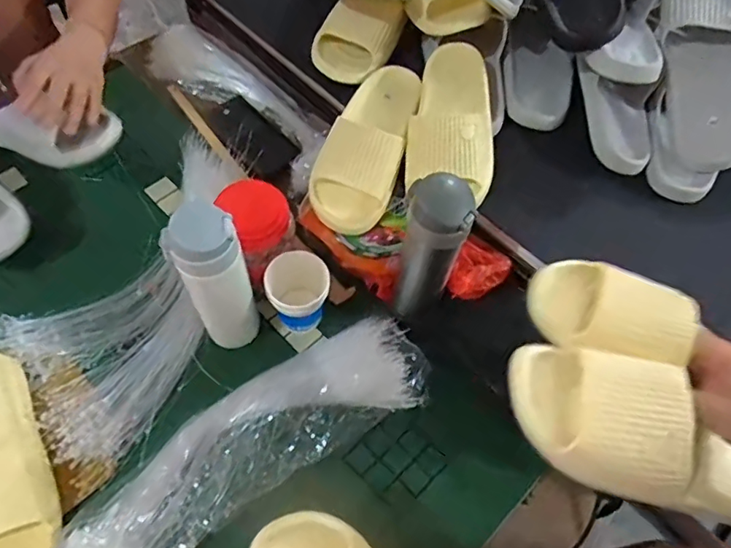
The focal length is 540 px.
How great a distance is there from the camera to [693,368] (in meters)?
0.452

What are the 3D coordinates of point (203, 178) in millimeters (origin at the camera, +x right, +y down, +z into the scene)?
(-241, -142, 805)

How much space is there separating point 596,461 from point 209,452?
39.4 cm

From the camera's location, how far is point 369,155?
2.148 feet

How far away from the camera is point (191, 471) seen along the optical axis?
57.9cm

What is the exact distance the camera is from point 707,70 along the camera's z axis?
2.308 ft

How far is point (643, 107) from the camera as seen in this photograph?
0.755 metres

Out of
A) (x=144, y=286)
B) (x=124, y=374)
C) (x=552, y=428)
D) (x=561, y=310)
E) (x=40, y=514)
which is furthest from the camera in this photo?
(x=144, y=286)

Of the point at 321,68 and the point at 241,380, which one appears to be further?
the point at 321,68

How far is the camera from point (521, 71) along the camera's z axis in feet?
2.478

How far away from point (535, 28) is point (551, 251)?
0.309 m

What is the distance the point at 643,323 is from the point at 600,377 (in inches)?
2.95

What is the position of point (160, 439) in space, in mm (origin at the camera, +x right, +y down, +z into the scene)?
(-230, 187, 609)

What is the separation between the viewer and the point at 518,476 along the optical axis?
63.1 centimetres

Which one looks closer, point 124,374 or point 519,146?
point 124,374

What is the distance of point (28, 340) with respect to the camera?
2.131ft

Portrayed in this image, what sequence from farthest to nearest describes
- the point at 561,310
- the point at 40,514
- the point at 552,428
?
the point at 40,514, the point at 561,310, the point at 552,428

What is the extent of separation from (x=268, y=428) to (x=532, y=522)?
0.320 meters

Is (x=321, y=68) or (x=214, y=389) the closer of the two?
(x=214, y=389)

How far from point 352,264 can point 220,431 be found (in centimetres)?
25.1

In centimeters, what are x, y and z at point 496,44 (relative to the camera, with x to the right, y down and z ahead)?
(17.9, -31.3, 73.9)

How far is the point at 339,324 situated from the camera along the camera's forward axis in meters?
0.687

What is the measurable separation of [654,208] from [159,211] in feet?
2.196
